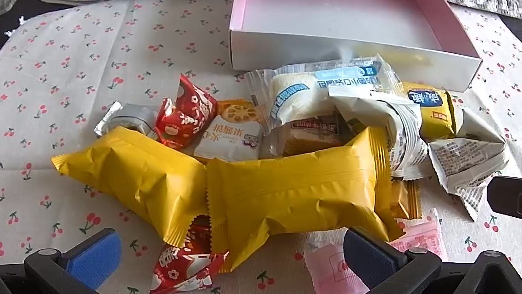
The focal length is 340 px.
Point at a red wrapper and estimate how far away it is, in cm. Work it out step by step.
Location: (185, 119)
Edges: (162, 101), (203, 130)
Size in pixels = sqrt((203 - 162)**2 + (130 - 101)**2) = 50 px
Actual size ~ 3.9 cm
Depth = focal length * actual size / size in pixels = 340 * 3.9 / 50 = 26.5 cm
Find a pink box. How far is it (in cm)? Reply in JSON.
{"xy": [297, 7], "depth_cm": 39.0}
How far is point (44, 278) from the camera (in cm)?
7.7
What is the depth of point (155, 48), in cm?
37.0
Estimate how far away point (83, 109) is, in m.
0.31
